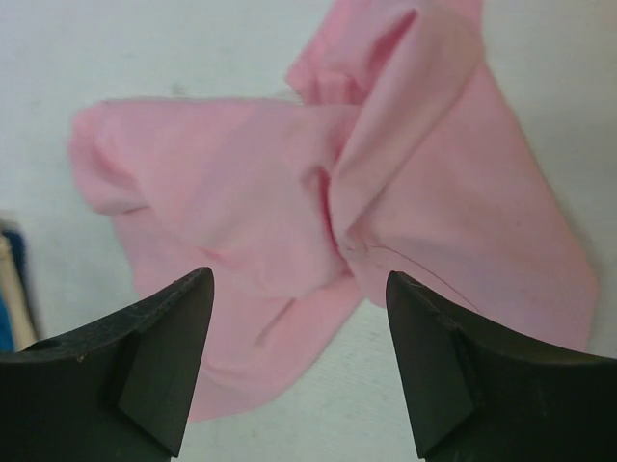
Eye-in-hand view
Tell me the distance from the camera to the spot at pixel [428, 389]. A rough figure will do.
approximately 10 centimetres
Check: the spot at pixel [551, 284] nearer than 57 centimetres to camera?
yes
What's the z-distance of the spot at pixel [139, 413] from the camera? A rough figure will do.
approximately 8 centimetres
